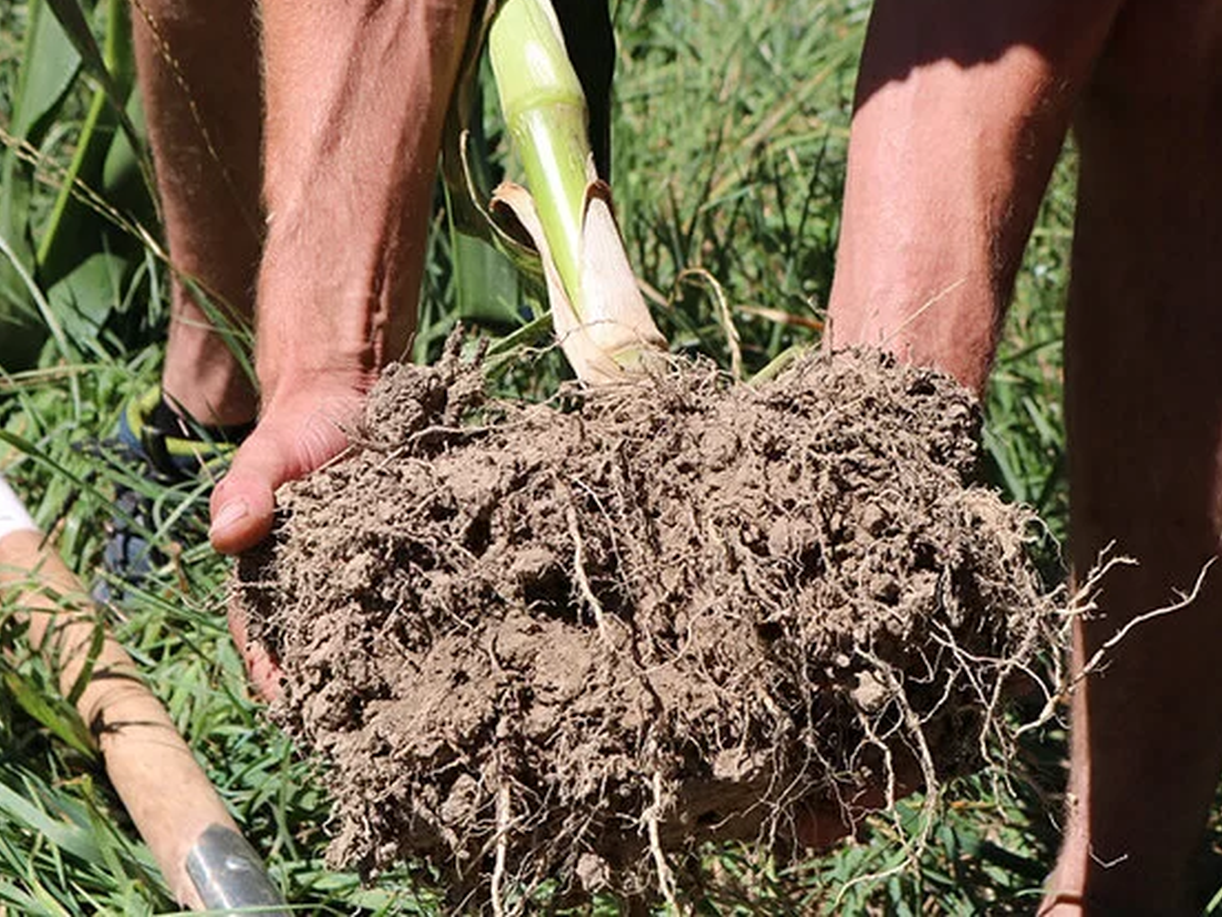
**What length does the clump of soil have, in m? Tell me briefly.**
About 0.28m.

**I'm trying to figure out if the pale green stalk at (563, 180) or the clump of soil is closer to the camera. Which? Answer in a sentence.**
The nearer one is the clump of soil.

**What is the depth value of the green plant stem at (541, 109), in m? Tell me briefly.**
Somewhere near 1.31m.

